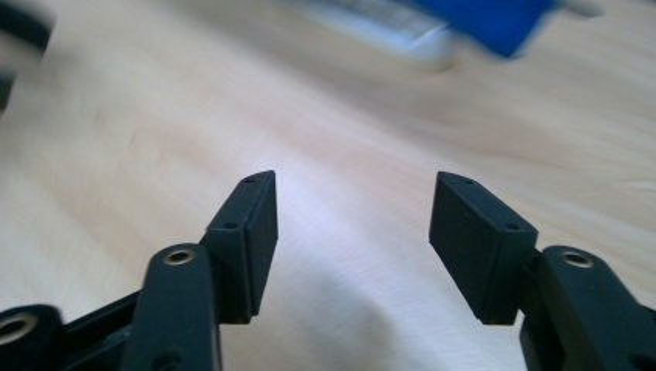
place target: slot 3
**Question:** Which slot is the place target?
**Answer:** slot 3

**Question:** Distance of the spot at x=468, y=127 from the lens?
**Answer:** About 0.206 meters.

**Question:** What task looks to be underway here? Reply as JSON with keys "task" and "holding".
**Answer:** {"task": "unclear, gripper is open over a wooden surface", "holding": null}

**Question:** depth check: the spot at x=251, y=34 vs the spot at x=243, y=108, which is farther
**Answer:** The spot at x=251, y=34 is farther.

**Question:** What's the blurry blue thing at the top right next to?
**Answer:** a blurry whitish object

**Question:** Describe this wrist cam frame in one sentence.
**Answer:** An open pair of black gripper fingers is over a light wood-grain surface, with a blurry pale object and something blue at the top edge.

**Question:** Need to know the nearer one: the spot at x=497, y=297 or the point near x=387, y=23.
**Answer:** That's the spot at x=497, y=297.

